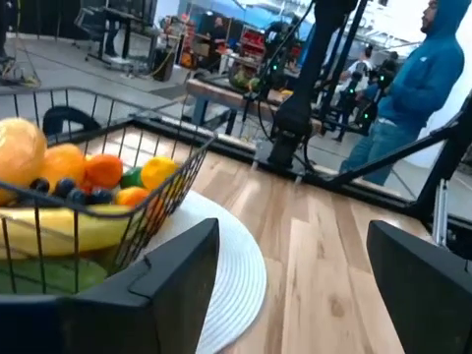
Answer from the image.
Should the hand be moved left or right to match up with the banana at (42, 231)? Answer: left
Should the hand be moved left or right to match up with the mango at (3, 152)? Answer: left
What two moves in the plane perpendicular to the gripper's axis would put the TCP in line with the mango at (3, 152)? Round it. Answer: 26 cm left and 2 cm down
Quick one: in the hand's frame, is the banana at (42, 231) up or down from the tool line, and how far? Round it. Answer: 6 cm down
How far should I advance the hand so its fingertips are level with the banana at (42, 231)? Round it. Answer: about 11 cm
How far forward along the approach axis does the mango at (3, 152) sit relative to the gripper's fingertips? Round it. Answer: about 18 cm
